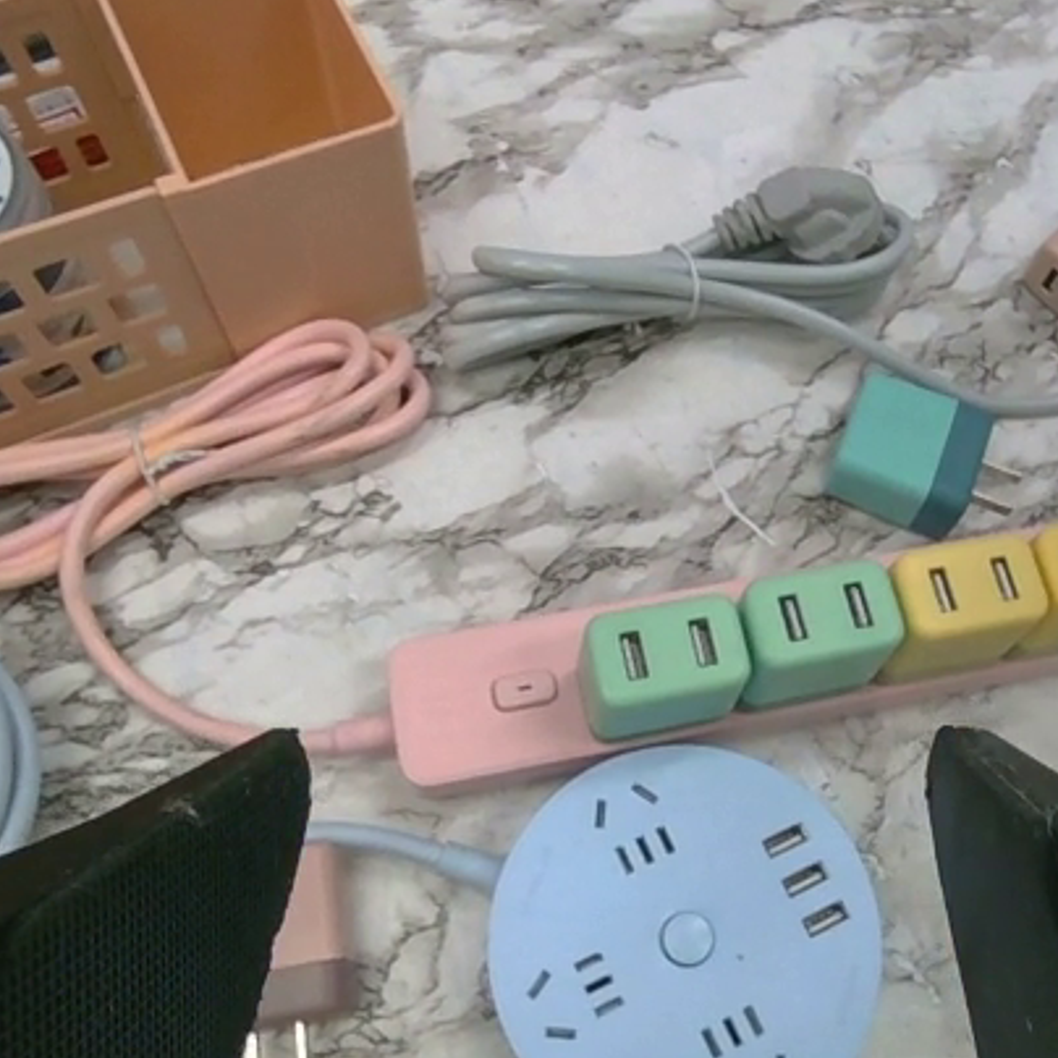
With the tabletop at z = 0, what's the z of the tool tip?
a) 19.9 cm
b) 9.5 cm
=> a) 19.9 cm
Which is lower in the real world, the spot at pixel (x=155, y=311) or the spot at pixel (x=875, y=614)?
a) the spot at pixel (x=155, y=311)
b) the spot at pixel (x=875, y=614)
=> a) the spot at pixel (x=155, y=311)
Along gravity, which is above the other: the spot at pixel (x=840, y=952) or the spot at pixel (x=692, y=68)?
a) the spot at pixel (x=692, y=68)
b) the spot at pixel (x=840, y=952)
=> b) the spot at pixel (x=840, y=952)
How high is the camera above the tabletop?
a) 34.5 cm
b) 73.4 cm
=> a) 34.5 cm
